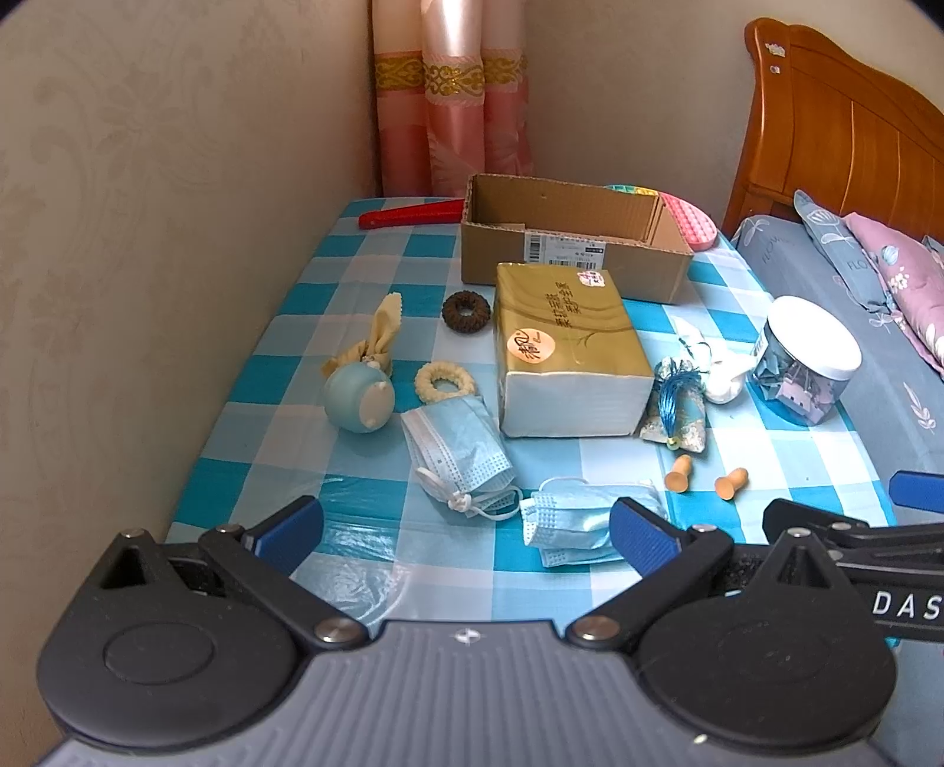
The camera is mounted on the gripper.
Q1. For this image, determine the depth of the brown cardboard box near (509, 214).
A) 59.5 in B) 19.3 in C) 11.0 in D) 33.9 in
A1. B

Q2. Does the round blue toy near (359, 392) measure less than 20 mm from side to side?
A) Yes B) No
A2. B

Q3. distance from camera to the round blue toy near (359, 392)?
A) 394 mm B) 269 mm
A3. B

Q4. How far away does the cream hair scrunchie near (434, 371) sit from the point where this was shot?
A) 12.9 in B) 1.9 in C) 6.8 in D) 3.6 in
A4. A

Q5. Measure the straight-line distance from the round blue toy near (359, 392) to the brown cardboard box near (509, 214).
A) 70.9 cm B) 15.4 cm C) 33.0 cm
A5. C

